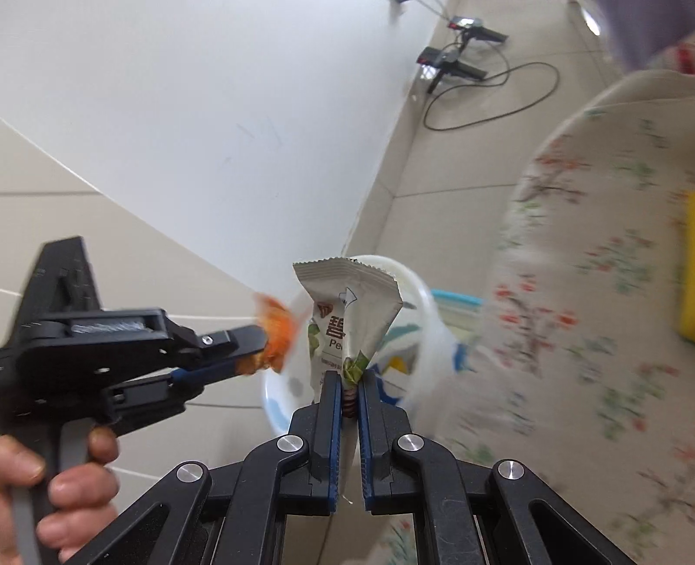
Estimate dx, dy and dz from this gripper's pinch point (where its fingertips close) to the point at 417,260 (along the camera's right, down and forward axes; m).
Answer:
(0.164, -0.115, 0.554)

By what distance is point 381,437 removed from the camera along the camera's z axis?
0.252ft

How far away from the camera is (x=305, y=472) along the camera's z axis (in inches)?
2.62

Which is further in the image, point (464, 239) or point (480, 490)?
point (464, 239)

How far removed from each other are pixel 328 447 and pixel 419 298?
19.2cm

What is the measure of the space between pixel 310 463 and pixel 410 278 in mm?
218

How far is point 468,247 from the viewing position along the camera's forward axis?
1.998 feet

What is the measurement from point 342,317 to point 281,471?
0.245 ft

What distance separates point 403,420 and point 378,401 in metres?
0.013

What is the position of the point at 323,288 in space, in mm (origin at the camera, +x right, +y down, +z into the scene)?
(-13, -2, 132)

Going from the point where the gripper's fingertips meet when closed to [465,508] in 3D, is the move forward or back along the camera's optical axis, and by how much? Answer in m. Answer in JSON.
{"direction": "back", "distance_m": 0.084}

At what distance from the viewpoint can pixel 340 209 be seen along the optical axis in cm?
69.9

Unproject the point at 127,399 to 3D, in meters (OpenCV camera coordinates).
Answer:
(-0.126, 0.060, 0.109)

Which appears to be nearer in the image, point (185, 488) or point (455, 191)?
point (185, 488)

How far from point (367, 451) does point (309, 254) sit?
0.585 meters

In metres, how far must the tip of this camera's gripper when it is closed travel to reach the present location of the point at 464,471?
0.075

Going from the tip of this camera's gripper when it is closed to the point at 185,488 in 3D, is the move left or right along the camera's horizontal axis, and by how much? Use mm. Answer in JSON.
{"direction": "left", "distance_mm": 44}

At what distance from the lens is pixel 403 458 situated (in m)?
0.067

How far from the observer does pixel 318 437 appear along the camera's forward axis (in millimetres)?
77

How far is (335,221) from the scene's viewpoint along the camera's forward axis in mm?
689

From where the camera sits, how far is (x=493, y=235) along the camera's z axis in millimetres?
579

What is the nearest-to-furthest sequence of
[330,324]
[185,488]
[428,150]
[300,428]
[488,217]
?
1. [185,488]
2. [300,428]
3. [330,324]
4. [488,217]
5. [428,150]

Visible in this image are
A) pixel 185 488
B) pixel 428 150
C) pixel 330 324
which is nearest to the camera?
pixel 185 488

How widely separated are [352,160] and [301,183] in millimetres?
207

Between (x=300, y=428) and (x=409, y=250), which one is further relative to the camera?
(x=409, y=250)

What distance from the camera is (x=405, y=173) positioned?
874mm

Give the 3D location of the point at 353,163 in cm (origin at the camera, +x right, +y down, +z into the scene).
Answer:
(0.5, -36.3, 72.8)
